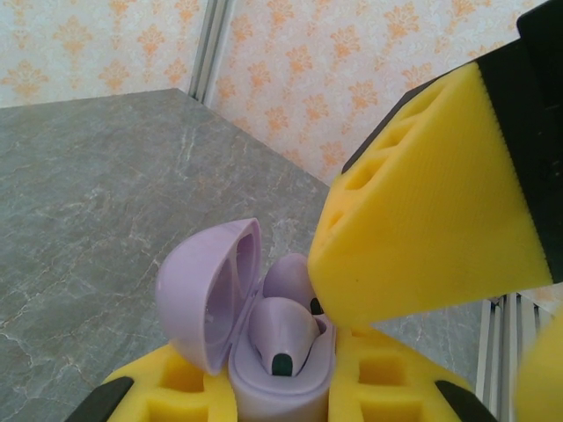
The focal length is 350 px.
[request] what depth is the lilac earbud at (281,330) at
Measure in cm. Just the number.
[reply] 6.6
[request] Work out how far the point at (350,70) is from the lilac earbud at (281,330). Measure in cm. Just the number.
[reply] 61.7
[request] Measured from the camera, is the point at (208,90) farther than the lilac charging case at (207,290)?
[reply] yes
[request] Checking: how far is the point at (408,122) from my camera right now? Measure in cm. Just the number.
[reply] 8.2
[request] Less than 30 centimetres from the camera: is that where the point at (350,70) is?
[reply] no
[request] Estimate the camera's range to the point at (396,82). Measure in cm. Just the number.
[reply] 57.3
